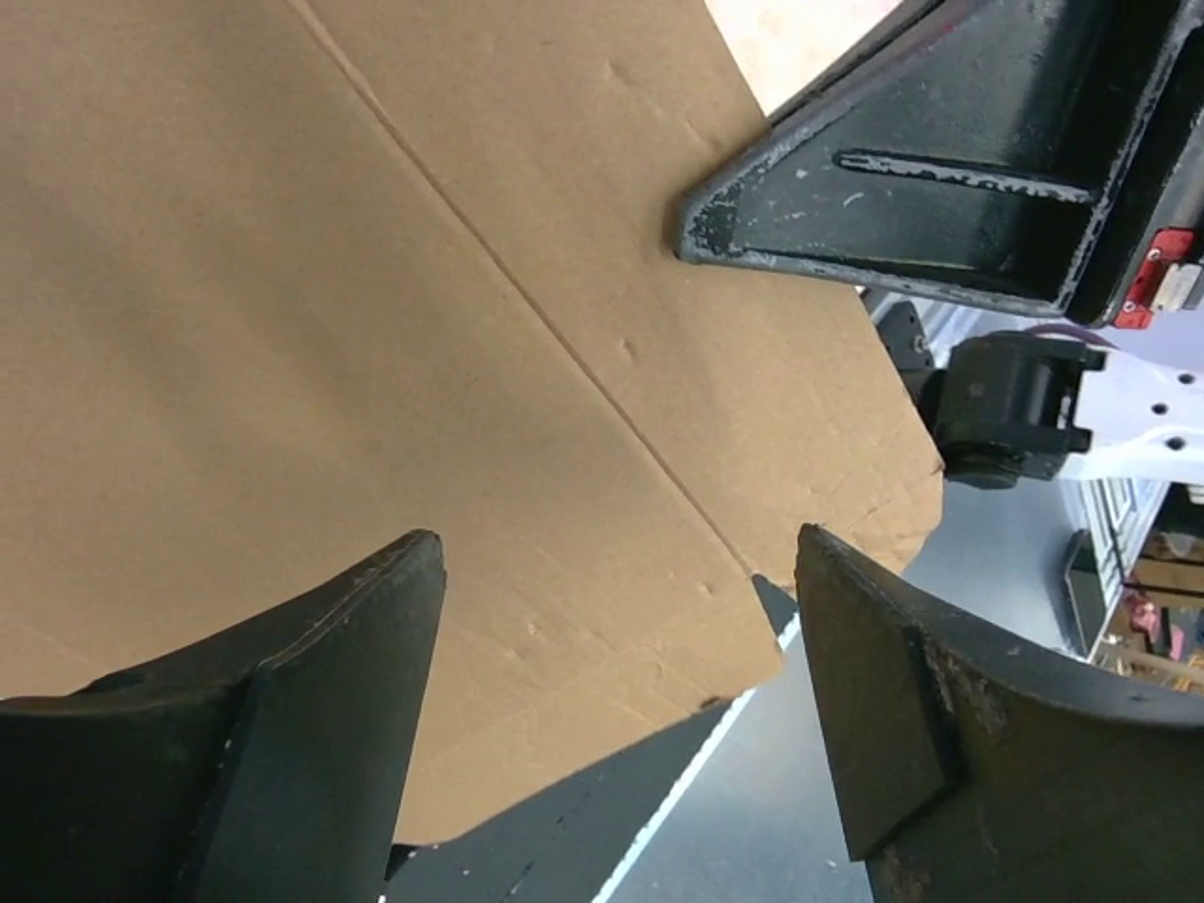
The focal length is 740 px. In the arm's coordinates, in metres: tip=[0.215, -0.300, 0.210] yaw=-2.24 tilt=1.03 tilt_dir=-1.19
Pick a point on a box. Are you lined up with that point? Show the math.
Box: at (345, 286)
Going straight down, the gripper lands at: (506, 525)
Error right in the picture ≈ -0.041 m
Error up in the picture ≈ 0.054 m
Picture right, in the arm's axes = (cos(yaw), sin(yaw)) = (cos(-2.24), sin(-2.24)) = (-0.620, -0.784)
Picture up, in the arm's axes = (-sin(yaw), cos(yaw)) = (0.784, -0.620)
Move = error right · picture right + error up · picture up = -0.041 · (-0.620, -0.784) + 0.054 · (0.784, -0.620) = (0.068, -0.001) m
Goal = tip + move = (0.215, -0.300) + (0.068, -0.001) = (0.283, -0.301) m
Length of the move = √(0.068² + (-0.001)²) = 0.068 m
Lined up (within 0.02 m)? 0.068 ≥ 0.02, so no
